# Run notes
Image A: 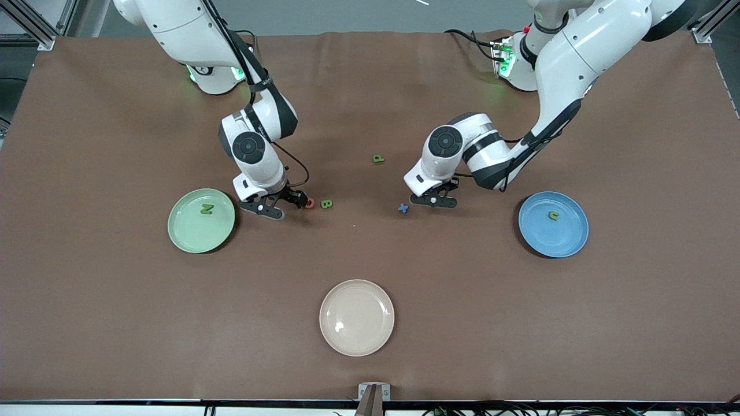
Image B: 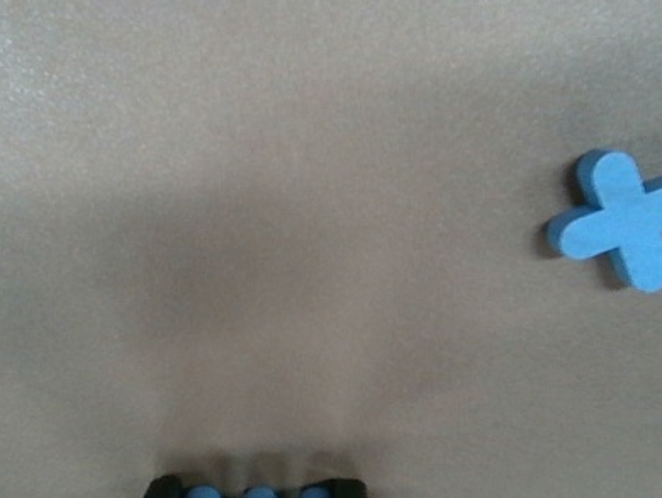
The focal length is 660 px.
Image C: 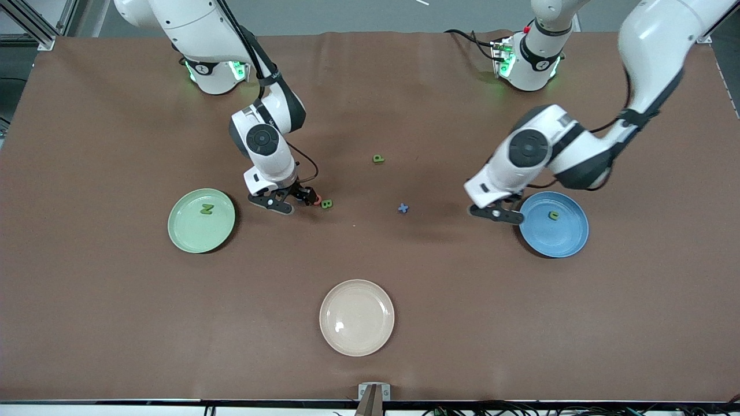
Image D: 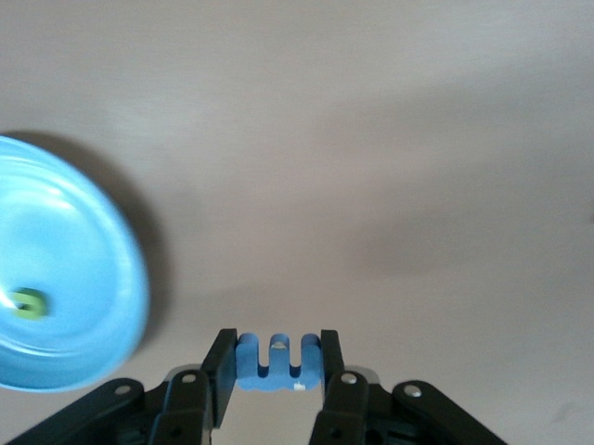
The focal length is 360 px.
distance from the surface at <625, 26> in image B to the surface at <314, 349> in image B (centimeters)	8.9
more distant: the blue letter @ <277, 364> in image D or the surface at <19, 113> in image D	surface at <19, 113> in image D
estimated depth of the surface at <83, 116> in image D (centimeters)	24.4
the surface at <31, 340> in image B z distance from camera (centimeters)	14.3
